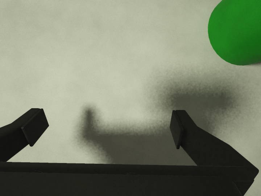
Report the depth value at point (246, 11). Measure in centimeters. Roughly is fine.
12 centimetres.

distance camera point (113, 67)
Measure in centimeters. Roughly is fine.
16 centimetres.

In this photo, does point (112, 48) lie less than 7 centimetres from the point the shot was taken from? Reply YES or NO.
NO.

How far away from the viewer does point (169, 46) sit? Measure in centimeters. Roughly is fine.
16 centimetres.

